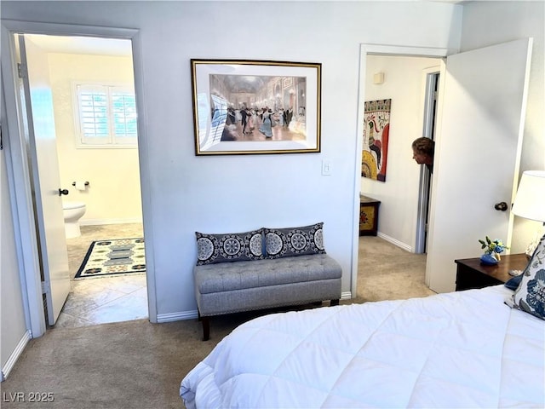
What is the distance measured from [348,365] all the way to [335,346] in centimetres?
12

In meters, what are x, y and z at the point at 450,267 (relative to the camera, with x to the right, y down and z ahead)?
(1.54, 0.55, 3.40)

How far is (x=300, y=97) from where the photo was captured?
3.03 metres

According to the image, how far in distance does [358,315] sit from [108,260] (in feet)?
11.9

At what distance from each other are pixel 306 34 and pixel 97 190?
4345 mm

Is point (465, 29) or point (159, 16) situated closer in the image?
point (159, 16)

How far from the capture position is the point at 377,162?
5.42 metres

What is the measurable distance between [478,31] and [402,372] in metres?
2.92

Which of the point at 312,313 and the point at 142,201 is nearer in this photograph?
the point at 312,313

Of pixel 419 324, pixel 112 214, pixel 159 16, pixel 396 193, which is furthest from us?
pixel 112 214

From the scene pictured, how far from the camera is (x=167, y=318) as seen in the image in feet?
10.0

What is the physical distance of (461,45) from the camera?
3297 mm

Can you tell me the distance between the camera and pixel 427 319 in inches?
64.5

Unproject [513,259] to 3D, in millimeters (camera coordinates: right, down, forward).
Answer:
(1609, 366, 2611)

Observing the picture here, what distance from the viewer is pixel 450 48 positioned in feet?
10.8

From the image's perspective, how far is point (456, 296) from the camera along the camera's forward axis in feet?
6.14

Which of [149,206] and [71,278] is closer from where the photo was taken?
[149,206]

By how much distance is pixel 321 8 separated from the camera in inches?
116

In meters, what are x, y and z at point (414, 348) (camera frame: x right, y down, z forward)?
(0.52, 0.52, 1.43)

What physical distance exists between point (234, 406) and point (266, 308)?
1644 mm

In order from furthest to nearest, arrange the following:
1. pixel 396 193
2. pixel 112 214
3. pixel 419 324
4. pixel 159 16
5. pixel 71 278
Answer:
pixel 112 214 → pixel 396 193 → pixel 71 278 → pixel 159 16 → pixel 419 324

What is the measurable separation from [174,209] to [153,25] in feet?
4.21

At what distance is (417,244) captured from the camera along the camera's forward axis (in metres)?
4.66
